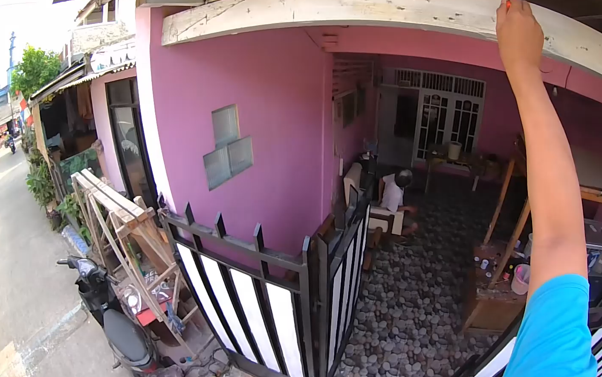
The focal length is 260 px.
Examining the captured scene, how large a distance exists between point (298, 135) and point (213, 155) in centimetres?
86.2

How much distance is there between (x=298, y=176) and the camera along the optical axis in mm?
2055

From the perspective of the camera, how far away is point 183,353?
6.249 feet

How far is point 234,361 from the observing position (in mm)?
1804

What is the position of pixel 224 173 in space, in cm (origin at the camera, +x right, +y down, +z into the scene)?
(-39.6, -7.3, 131.3)

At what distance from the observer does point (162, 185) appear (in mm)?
1011

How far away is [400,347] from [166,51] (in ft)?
8.19

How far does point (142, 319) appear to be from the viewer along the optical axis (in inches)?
66.77

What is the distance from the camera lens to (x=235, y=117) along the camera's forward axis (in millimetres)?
1293

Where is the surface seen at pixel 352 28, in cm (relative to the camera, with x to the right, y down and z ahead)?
(40.8, -133.4, 187.7)

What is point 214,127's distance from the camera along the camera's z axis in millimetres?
1169

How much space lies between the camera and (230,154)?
1.34 meters

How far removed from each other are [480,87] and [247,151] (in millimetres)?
4481

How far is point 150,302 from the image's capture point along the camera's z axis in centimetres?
157.1

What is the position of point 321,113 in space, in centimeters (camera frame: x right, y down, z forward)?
(18.0, -66.2, 224.5)
